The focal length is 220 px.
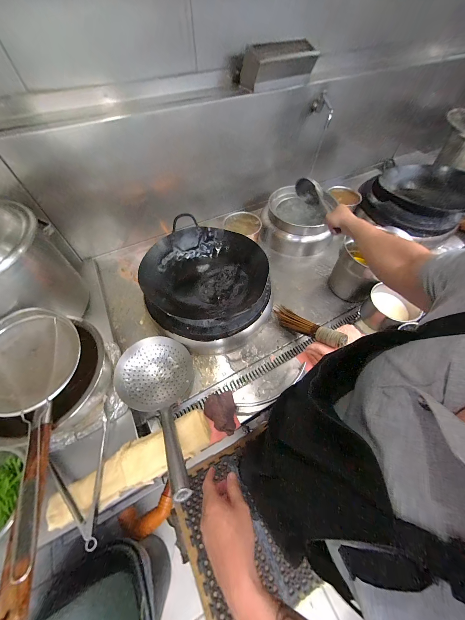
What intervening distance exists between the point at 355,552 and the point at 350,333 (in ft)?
2.022

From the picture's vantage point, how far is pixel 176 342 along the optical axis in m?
0.738

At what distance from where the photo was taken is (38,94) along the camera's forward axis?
2.126 feet

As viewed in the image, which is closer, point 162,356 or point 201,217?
point 162,356

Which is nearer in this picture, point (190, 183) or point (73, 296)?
point (73, 296)

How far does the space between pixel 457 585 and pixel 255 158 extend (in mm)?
1351

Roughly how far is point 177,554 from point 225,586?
1.024 meters

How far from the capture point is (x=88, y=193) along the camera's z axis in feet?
2.703

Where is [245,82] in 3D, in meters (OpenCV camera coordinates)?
(0.048, -0.854, 0.828)

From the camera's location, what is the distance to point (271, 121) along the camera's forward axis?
963mm

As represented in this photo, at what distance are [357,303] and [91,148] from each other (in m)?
1.095

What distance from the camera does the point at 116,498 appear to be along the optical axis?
0.518 meters

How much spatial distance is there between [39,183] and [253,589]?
1087 millimetres

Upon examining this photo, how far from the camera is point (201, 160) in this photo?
3.160 ft

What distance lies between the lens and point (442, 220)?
3.133 ft

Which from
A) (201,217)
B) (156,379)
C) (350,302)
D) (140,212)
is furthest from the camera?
(201,217)

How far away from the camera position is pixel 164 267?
31.63 inches

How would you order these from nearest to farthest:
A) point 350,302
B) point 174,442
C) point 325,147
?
point 174,442 → point 350,302 → point 325,147

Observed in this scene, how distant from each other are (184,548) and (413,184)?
6.564 feet

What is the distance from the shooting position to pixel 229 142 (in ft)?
3.129

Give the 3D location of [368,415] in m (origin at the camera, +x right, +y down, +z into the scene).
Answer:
(0.143, 0.112, 0.233)

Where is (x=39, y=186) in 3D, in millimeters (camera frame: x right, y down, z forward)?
(-628, -402, 717)

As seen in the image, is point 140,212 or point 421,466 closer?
point 421,466
